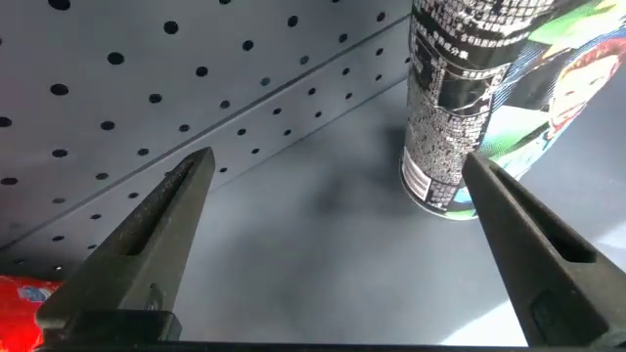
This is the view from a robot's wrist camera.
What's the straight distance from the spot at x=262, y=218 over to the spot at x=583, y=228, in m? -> approx 0.180 m
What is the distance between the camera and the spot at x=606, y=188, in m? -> Close to 0.176 m.
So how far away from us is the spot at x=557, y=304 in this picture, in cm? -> Estimated at 7.6 cm.
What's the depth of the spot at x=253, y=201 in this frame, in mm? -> It's roughly 210 mm from the lens.
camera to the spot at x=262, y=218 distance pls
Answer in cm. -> It's about 20.3 cm away.
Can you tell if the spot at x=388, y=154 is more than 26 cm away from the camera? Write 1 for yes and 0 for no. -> 0
